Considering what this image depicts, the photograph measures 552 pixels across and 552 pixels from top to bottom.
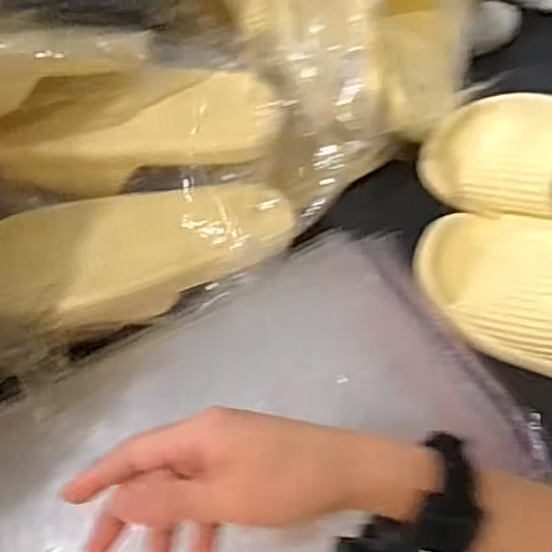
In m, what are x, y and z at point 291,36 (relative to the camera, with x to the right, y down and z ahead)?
(0.013, -0.190, 0.556)

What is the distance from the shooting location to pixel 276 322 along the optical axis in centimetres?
48.3

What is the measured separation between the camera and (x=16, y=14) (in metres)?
0.462

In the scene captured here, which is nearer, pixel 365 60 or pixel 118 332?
pixel 118 332

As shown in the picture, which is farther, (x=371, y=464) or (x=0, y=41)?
(x=0, y=41)

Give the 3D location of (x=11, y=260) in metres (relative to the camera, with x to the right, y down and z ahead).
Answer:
(-0.181, -0.007, 0.447)

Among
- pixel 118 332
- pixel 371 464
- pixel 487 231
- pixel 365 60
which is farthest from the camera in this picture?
pixel 365 60

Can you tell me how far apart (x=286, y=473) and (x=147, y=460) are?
0.225 ft

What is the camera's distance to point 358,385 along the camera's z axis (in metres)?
0.460

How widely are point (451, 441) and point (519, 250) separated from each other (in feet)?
0.720

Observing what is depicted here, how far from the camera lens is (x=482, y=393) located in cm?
44.0

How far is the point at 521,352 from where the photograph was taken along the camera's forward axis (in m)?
0.478

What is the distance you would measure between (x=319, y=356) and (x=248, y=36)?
0.894 ft

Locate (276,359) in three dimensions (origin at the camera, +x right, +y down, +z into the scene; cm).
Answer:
(0.1, 6.6, 47.2)

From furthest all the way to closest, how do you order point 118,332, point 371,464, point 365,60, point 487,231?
point 365,60 > point 487,231 > point 118,332 > point 371,464

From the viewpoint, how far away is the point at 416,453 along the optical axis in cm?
28.8

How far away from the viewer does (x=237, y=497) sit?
10.52 inches

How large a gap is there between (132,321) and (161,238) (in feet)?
0.228

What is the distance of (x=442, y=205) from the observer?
0.569m

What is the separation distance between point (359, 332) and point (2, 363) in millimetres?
251

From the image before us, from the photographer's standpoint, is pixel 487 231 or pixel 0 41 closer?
pixel 0 41

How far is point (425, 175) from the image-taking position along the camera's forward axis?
0.572 meters

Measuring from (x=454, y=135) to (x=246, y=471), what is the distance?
385 mm
